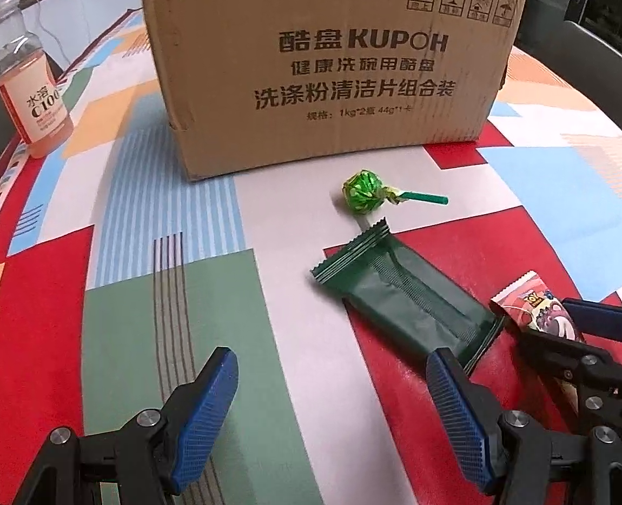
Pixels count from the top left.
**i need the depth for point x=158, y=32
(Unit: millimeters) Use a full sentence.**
Point x=158, y=32 sits 128 millimeters from the camera.

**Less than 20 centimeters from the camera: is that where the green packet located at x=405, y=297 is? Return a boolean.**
True

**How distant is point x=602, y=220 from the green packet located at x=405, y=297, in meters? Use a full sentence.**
A straight line from the green packet located at x=405, y=297 to point x=602, y=220 would be 0.214 meters long.

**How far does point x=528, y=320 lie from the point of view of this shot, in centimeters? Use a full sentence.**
Point x=528, y=320 appears at a camera distance of 14.3 centimeters.

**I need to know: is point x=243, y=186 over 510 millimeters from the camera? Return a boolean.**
False

